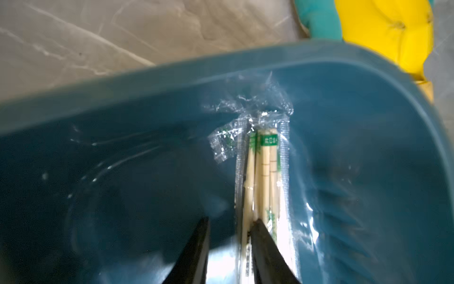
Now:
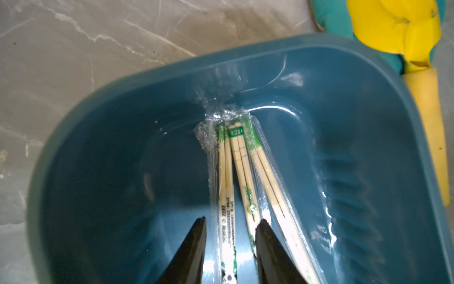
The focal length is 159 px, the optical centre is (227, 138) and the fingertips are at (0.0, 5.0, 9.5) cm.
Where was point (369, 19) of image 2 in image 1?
[360, 21]
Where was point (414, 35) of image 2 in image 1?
[409, 43]
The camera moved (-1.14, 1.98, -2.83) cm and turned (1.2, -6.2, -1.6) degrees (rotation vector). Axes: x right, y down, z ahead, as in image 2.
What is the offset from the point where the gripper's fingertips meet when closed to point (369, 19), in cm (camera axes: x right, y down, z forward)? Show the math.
Match in image 1: (360, 21)
Lens distortion: small
Corrected for the turn = (360, 21) rotated by (-1.2, 6.2, 1.6) degrees = (393, 18)
Disparity in x = 393 - 369 = 24 px
Pixels from centre = 393 - 227 = 166 px
Depth = (focal length × move right - pixels from centre × move ahead) / disparity = (159 × (-1.14) - 166 × (-2.83)) / 24 = (-181.26 - (-469.78)) / 24 = 288.52 / 24 = 12.0 cm
Right of the camera ≈ 10.7 cm
Down from the camera ≈ -8.4 cm
Offset = (right, down, depth) - fingertips = (10.7, -8.4, 12.0) - (0.0, 5.0, 9.5) = (10.7, -13.4, 2.5) cm
Between the fingers? no
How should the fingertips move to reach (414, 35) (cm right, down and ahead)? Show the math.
Match in image 1: (409, 43)
Lens distortion: small
Corrected for the turn = (409, 43) rotated by (-1.2, 6.2, 1.6) degrees = (455, 40)
Disparity in x = 455 - 414 = 41 px
Pixels from centre = 455 - 227 = 228 px
Depth = (focal length × move right - pixels from centre × move ahead) / disparity = (159 × (-1.14) - 228 × (-2.83)) / 41 = (-181.26 - (-645.24)) / 41 = 463.98 / 41 = 11.3 cm
Right of the camera ≈ 13.4 cm
Down from the camera ≈ -6.9 cm
Offset = (right, down, depth) - fingertips = (13.4, -6.9, 11.3) - (0.0, 5.0, 9.5) = (13.4, -11.9, 1.8) cm
Between the fingers? no
